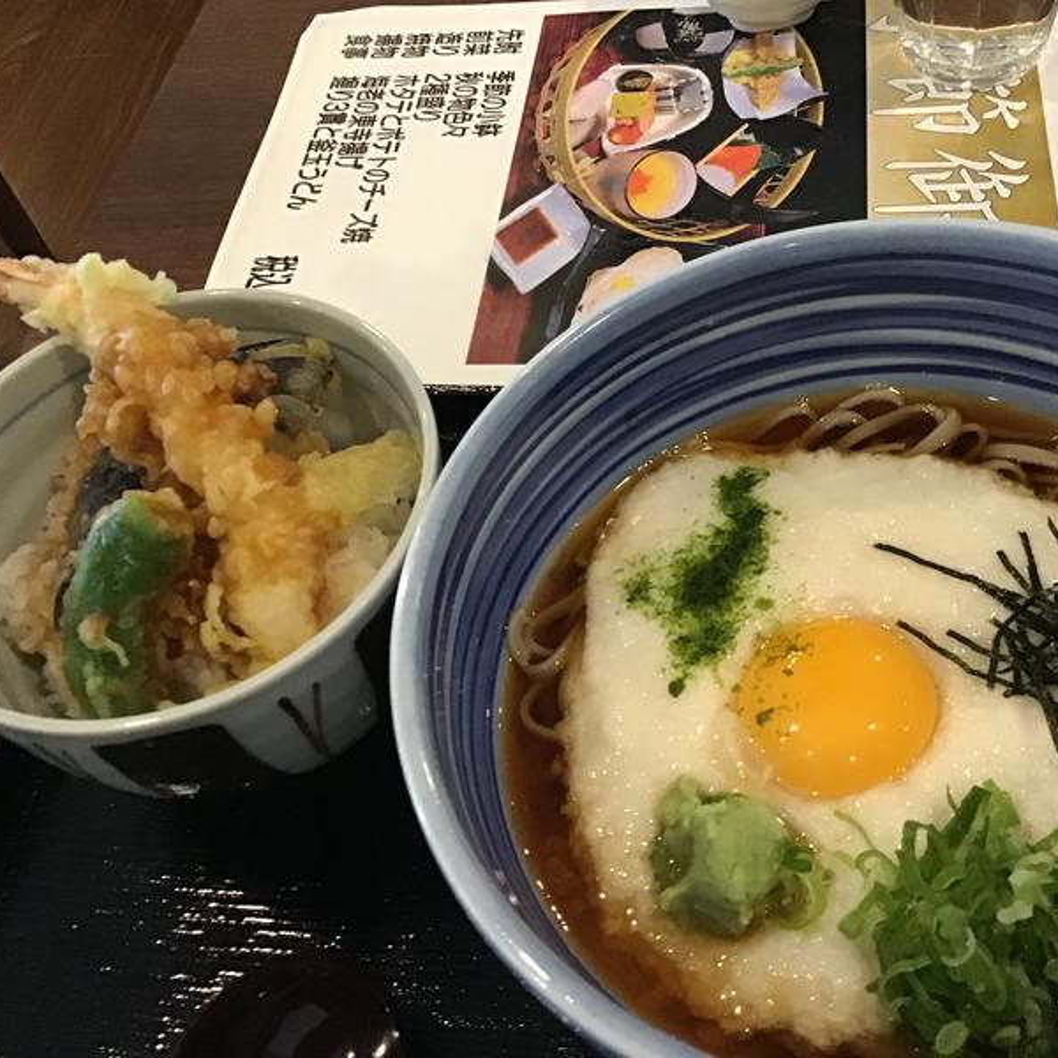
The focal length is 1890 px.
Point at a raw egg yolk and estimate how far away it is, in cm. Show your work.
Location: (836, 706)
Edges: (736, 695), (937, 715)
Size in pixels = sqrt((937 - 736)^2 + (715 - 695)^2) = 202 px
Actual size: about 4.0 cm
Depth = focal length * actual size / size in pixels = 1890 * 4.0 / 202 = 37.4 cm
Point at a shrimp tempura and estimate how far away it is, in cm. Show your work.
Location: (186, 434)
Edges: (37, 258), (320, 625)
Size in pixels = sqrt((320 - 37)^2 + (625 - 258)^2) = 463 px
Actual size: about 9.8 cm
Depth = focal length * actual size / size in pixels = 1890 * 9.8 / 463 = 40.0 cm
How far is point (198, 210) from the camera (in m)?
0.529
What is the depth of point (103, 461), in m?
0.409
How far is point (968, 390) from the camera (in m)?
0.399
